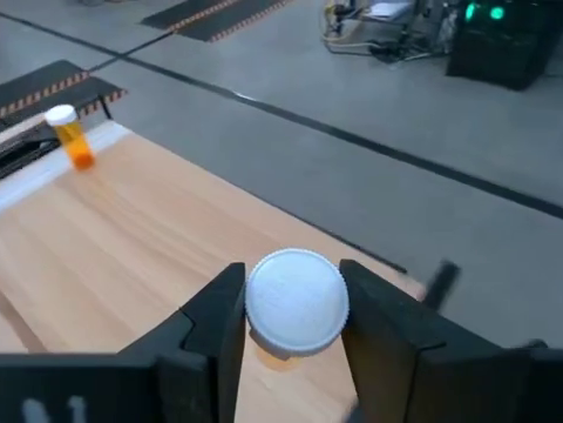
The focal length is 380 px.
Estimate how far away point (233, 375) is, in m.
0.082
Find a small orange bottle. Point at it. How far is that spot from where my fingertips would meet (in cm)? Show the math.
Where the fingertips would meet: at (289, 277), depth ≈ 10.9 cm
Small orange bottle: at (61, 118), depth ≈ 35.4 cm
Ahead = object depth − fingertip depth = 35.4 − 10.9 = 24.5 cm
Right of the fingertips ≈ -19.1 cm
Down from the fingertips ≈ -10.7 cm
Straight-line distance = √(ahead² + right² + down²) = √(24.5² + (-19.1)² + (-10.7)²) = 32.9 cm
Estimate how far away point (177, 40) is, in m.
3.189
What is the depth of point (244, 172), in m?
1.858
